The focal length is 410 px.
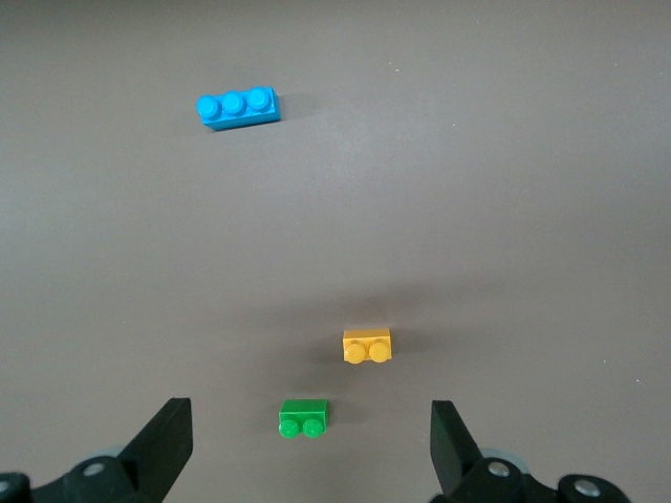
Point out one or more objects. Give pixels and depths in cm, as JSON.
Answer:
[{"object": "yellow block", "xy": [367, 346], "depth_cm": 53.6}, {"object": "green brick", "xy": [303, 419], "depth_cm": 54.0}, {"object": "blue brick", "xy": [238, 108], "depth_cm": 48.7}]

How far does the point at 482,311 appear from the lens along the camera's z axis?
1.828 feet

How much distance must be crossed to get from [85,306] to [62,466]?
26.2cm

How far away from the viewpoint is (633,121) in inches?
20.20

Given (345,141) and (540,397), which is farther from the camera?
(540,397)

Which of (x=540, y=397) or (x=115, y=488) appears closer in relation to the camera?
(x=115, y=488)

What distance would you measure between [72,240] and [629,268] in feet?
2.514

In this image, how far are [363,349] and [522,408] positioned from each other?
0.830 feet

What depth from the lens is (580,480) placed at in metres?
0.099

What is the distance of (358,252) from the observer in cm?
55.3

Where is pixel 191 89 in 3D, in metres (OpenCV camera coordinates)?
(-0.194, -0.219, 0.532)

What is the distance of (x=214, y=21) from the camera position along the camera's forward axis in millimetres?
519

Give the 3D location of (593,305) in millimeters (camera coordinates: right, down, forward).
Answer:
(347, 67, 549)

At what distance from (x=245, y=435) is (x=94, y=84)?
1.747 ft

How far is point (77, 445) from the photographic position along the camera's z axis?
0.614m

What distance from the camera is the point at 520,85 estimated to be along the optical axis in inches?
20.21

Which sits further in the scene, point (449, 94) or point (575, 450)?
point (575, 450)

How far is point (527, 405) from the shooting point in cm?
57.3
